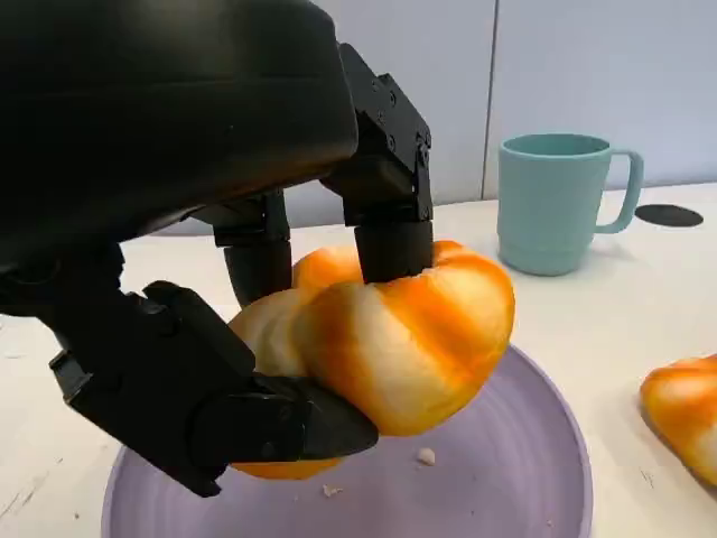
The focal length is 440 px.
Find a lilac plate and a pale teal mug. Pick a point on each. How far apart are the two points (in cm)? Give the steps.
Lilac plate: pixel (509, 476), depth: about 19.5 cm
Pale teal mug: pixel (553, 174), depth: about 30.8 cm
Gap in the image plane: about 17.4 cm
Depth gap = 30.8 - 19.5 = 11.3 cm
Straight-line distance = sqrt(gap in the image plane^2 + depth gap^2) = sqrt(17.4^2 + 11.3^2) = 20.7 cm
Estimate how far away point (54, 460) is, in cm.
22.7
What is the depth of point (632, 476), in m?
0.199
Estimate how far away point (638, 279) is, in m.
0.345
